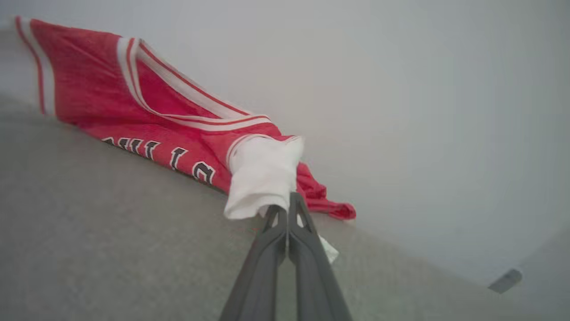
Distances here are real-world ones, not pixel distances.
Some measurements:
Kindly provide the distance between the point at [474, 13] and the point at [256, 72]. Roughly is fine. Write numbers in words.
Two hundred sixty-nine millimetres.

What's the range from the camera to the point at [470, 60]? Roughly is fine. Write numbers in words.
Two hundred thirty-four millimetres.

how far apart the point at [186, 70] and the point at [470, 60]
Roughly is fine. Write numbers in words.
Four hundred fourteen millimetres.

